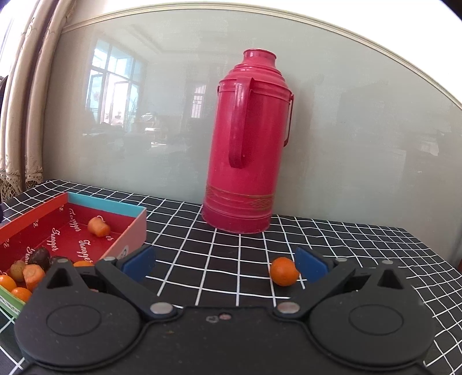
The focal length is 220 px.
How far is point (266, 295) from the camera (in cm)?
24.2
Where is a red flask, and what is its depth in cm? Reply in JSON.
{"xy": [255, 97], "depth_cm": 32.4}
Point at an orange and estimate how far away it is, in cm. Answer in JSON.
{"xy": [284, 274], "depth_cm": 24.9}
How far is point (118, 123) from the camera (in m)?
0.496
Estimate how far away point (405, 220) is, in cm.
52.0
